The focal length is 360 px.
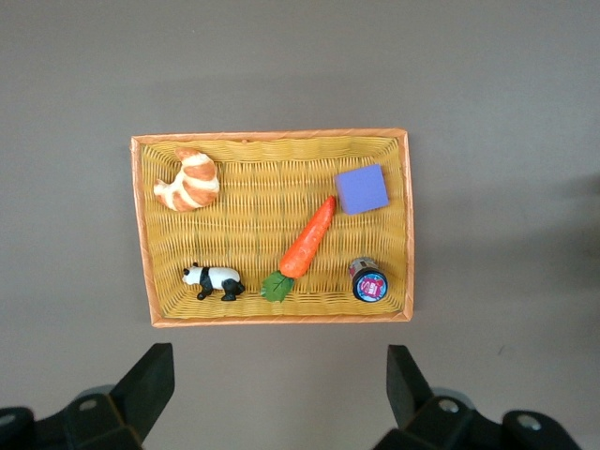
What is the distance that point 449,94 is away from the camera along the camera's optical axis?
22.28 inches

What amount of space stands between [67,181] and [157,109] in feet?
0.617

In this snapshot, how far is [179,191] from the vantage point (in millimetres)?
537

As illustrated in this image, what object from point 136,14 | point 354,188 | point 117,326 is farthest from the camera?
point 117,326

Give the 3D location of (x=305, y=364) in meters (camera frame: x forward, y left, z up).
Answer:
(0.618, -0.004, -0.231)

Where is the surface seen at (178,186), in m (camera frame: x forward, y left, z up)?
(0.538, 0.185, 0.064)

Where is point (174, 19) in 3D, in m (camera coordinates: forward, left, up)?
(0.552, 0.196, 0.321)

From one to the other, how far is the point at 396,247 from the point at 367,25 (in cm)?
34.2

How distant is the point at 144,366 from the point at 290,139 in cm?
42.9

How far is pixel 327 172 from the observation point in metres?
0.576

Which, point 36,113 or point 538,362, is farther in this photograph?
point 538,362

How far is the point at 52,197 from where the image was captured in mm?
584

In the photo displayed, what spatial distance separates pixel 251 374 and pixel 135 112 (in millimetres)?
469

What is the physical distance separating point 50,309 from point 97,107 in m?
0.345

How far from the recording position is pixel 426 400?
0.372 feet

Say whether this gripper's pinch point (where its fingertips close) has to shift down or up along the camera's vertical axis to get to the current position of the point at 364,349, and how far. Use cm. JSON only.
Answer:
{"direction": "down", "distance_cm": 14.2}

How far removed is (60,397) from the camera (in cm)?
62.4

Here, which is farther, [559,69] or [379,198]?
[559,69]

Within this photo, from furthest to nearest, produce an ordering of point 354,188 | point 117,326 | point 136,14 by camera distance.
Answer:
point 117,326, point 136,14, point 354,188

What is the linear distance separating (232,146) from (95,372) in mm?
456

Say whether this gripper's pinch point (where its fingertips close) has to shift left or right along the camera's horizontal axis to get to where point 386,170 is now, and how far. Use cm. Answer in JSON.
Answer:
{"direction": "right", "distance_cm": 13.6}

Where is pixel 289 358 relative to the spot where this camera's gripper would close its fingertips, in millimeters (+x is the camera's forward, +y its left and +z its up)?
(453, 13, -158)

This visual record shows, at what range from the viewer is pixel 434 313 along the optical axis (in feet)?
1.995

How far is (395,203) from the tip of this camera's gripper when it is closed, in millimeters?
418

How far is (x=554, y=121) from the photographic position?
571mm

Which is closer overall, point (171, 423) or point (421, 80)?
point (421, 80)

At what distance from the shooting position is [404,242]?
53.1 cm
